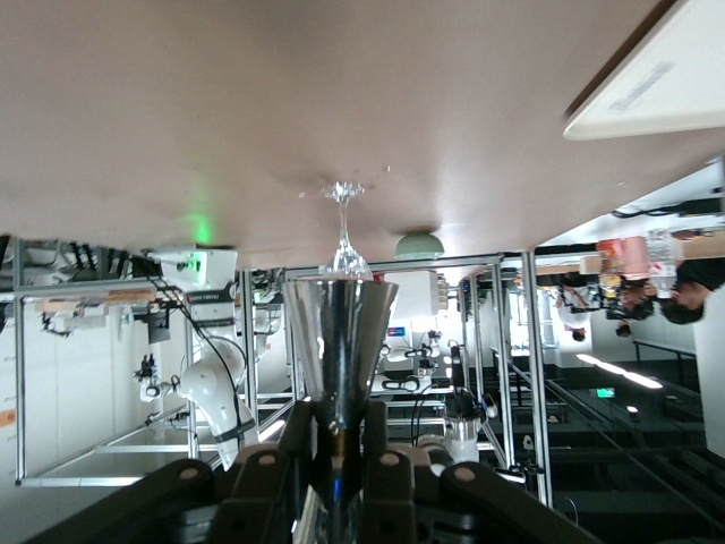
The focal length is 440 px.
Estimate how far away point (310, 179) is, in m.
0.59
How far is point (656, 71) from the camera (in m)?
0.34
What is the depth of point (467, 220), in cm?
99.0
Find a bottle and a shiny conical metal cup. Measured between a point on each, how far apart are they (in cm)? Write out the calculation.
Bottle: at (663, 269), depth ≈ 145.4 cm
Shiny conical metal cup: at (341, 316), depth ≈ 14.0 cm
Difference in the image plane ≈ 100.2 cm
Depth difference = 145.4 - 14.0 = 131.4 cm
Distance = √(difference in the image plane² + depth difference²) = √(100.2² + 131.4²) = 165.2 cm
